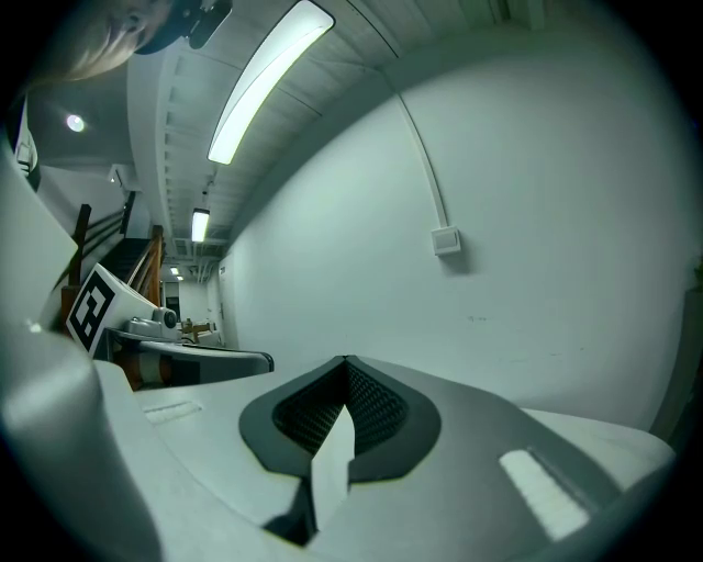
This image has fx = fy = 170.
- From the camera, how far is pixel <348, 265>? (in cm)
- 78.2 cm.
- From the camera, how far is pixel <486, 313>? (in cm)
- 42.0 cm.
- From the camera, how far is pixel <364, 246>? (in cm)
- 71.9 cm.
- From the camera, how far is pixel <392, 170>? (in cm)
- 60.8 cm.
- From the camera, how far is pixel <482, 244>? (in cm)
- 42.2 cm.
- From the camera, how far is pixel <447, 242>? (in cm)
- 45.9 cm.
